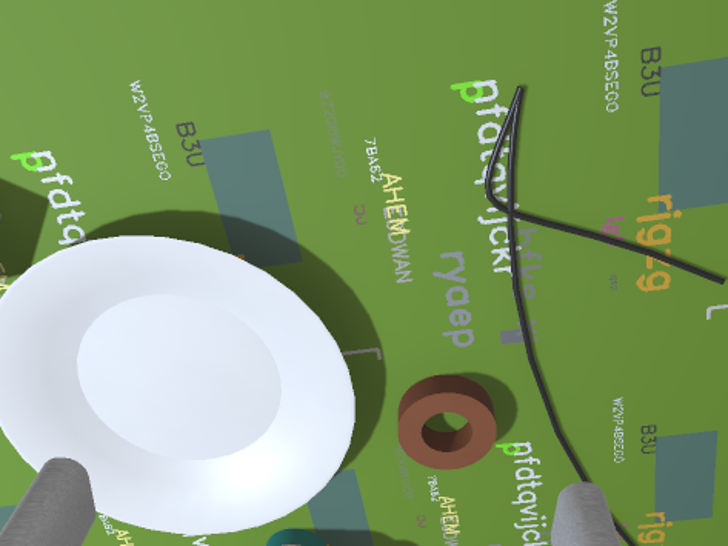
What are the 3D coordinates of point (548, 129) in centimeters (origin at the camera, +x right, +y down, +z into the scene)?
(9.6, -7.4, 38.0)

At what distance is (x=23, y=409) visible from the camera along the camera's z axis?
46.4cm

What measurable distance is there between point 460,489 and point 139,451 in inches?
8.63

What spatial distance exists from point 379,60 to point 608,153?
0.424 feet

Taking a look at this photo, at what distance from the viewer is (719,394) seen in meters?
0.452

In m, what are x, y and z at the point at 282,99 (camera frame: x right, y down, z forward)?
(-0.042, -0.089, 0.381)

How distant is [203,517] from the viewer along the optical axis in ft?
1.634

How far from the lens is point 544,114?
0.377 meters

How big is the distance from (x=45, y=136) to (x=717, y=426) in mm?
438

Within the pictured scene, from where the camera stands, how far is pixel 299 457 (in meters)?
0.476

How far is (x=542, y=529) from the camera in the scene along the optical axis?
51.5 cm

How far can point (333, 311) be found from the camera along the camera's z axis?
0.439m

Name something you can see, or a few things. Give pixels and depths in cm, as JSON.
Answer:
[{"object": "plate", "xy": [170, 383], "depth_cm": 46.7}]

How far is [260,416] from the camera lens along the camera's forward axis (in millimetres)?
475
